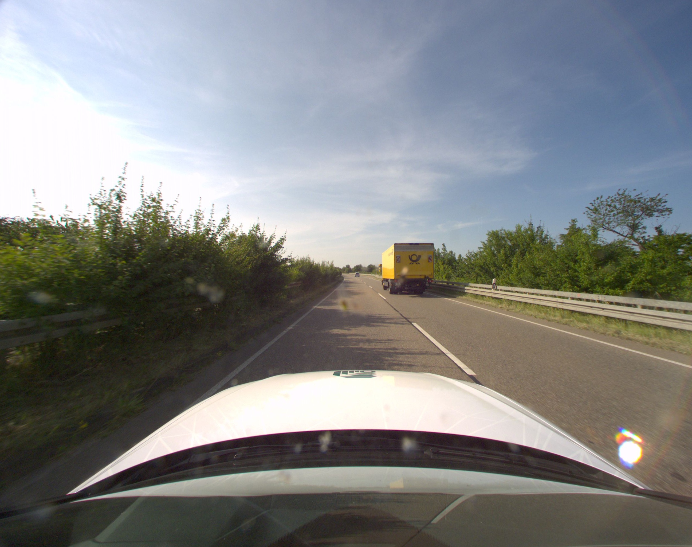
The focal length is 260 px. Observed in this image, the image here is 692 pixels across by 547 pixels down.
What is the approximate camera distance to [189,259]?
5.14 metres

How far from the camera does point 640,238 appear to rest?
2024 centimetres

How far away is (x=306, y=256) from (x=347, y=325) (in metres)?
15.5

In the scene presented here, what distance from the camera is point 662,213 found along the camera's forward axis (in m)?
21.9

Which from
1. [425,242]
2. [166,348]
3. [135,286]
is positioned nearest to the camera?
[135,286]

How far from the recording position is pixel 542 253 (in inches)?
549

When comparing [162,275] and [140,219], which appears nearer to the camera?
[162,275]

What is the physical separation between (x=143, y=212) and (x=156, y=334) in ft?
7.36

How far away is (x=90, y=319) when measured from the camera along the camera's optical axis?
11.6 ft

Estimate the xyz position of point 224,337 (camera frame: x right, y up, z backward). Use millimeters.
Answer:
(-2750, -1398, -5636)

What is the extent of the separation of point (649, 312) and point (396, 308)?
23.7ft

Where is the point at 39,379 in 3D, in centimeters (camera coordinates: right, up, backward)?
(-379, -129, -316)

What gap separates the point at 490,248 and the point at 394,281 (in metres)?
8.02

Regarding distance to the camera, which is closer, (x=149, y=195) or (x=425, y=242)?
(x=149, y=195)

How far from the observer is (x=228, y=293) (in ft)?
21.0

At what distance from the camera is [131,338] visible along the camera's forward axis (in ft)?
14.3

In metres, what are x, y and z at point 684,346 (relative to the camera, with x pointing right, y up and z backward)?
(6.40, -1.42, -4.96)

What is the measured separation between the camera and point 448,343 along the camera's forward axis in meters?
5.61

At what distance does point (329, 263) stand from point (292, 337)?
34759 millimetres

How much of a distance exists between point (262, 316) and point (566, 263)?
47.2 feet

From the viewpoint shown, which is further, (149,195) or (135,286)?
(149,195)

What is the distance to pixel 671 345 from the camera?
5064 millimetres

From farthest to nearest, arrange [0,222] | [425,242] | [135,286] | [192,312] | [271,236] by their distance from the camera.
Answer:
[0,222]
[425,242]
[271,236]
[192,312]
[135,286]
